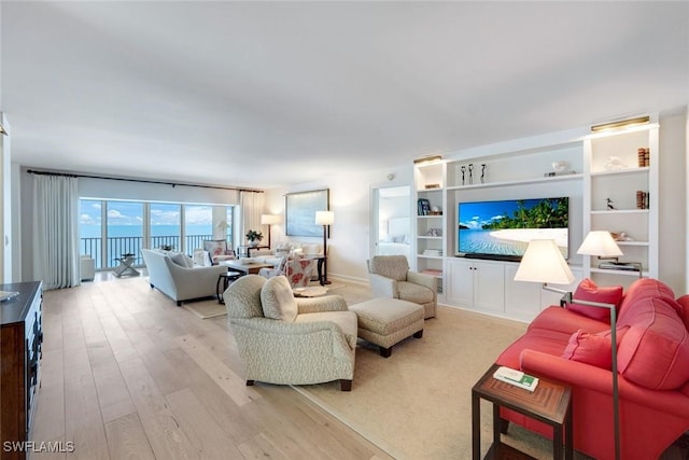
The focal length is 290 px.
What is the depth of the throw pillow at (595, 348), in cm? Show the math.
Edges: (562, 356), (628, 326)
Actual size ≈ 38.3 cm
Apparent size = √((628 - 562)² + (356 - 326)²) = 72 px
Depth = focal length · actual size / apparent size = 290 · 38.3 / 72 = 154.3 cm
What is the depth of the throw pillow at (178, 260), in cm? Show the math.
Edges: (169, 252), (191, 266)
Actual size ≈ 43.5 cm
Apparent size = √((191 - 169)² + (266 - 252)²) = 26 px
Depth = focal length · actual size / apparent size = 290 · 43.5 / 26 = 485.2 cm
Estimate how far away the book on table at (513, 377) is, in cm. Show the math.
Edges: (495, 370), (537, 385)
Actual size ≈ 22.7 cm
Apparent size = √((537 - 495)² + (385 - 370)²) = 45 px
Depth = focal length · actual size / apparent size = 290 · 22.7 / 45 = 146.3 cm
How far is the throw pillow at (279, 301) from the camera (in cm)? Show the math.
Edges: (279, 275), (279, 320)
Actual size ≈ 35.6 cm
Apparent size = 320 - 275 = 45 px
Depth = focal length · actual size / apparent size = 290 · 35.6 / 45 = 229.4 cm
